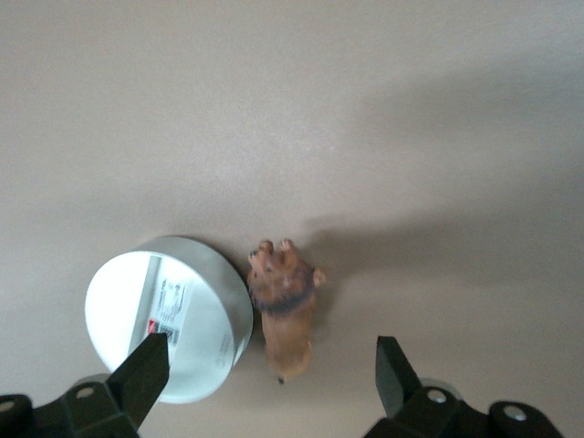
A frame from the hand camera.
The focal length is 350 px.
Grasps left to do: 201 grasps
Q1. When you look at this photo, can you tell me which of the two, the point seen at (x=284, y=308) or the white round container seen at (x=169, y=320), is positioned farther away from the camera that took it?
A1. the white round container

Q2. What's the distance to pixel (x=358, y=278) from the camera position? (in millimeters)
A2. roughly 241 millimetres

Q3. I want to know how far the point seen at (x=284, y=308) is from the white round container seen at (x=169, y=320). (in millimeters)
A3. roughly 112 millimetres

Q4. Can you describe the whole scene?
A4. A white cylindrical object with a printed label and a small orange-brown animal figurine are next to each other on a plain, pale surface. Two black gripper fingers reach in from the bottom corners, and soft shadows stretch to the right of the objects.

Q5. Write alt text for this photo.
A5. A white round object with a label sits beside a small brown animal figurine on a plain pale surface, with black gripper fingers at the bottom edge.

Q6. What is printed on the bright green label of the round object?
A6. The label isn't green; it's mostly white.

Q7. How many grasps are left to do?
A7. There are 201 grasps left to do.

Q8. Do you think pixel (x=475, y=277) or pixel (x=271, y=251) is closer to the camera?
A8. pixel (x=271, y=251)

